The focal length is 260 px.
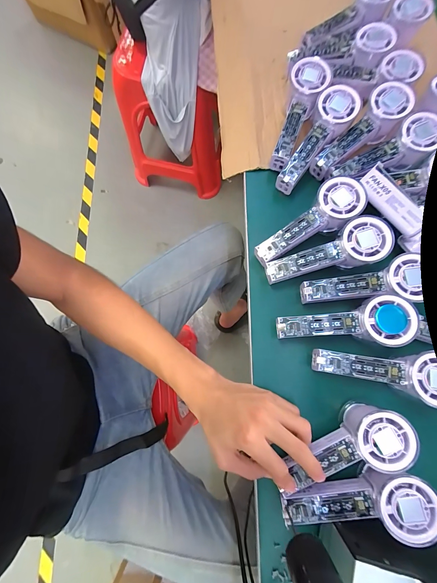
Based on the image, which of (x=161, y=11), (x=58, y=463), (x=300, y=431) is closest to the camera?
(x=300, y=431)

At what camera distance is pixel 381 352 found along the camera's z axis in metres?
0.32

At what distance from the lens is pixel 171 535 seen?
434mm

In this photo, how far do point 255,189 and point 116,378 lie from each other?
39.8 centimetres

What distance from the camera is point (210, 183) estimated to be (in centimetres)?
117.2

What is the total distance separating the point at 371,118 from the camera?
34.9 centimetres

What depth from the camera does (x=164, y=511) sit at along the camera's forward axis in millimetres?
443

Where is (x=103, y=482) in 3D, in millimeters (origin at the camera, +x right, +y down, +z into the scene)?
(-192, 319, 428)

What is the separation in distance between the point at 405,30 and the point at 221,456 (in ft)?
2.10

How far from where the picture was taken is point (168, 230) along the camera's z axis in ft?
4.67

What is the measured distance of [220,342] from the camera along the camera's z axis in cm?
108.7

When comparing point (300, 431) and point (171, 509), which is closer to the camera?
point (300, 431)

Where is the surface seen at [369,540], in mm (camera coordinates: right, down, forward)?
(143, 235, 242)

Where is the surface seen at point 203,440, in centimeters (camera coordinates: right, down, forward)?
(-5.7, 57.8, 99.5)

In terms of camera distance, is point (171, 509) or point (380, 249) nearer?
point (380, 249)

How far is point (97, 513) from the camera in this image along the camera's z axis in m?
0.42

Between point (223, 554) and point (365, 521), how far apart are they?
337 mm

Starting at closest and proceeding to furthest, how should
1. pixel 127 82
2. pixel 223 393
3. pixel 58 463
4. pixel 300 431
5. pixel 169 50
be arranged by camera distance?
pixel 300 431
pixel 223 393
pixel 58 463
pixel 169 50
pixel 127 82

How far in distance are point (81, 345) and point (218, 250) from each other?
12.46 inches

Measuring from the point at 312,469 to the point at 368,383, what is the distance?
0.13 meters

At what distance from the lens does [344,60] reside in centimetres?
38.2

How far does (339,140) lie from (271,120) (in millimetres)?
116

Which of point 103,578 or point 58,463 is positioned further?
point 103,578
